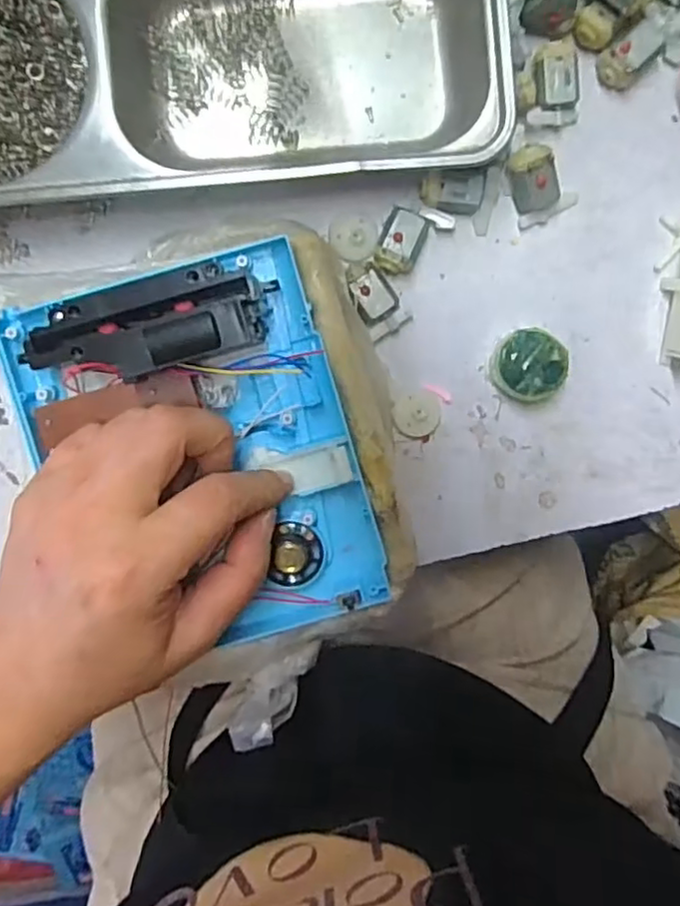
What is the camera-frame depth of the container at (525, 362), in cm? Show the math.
Edges: (490, 366), (569, 366)
Real size across the line of sight ≈ 3.7 cm
Apparent size = 569 - 490 = 79 px
Focal length ≈ 660 px
Distance from the camera = focal length · real size / apparent size = 660 · 3.7 / 79 = 30.9 cm
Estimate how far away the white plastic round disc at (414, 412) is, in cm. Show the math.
Edges: (423, 388), (423, 442)
Real size across the line of sight ≈ 2.6 cm
Apparent size = 442 - 388 = 54 px
Distance from the camera = focal length · real size / apparent size = 660 · 2.6 / 54 = 31.8 cm
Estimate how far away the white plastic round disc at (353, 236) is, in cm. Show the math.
Edges: (328, 238), (378, 238)
Real size across the line of sight ≈ 2.4 cm
Apparent size = 378 - 328 = 50 px
Distance from the camera = focal length · real size / apparent size = 660 · 2.4 / 50 = 31.7 cm
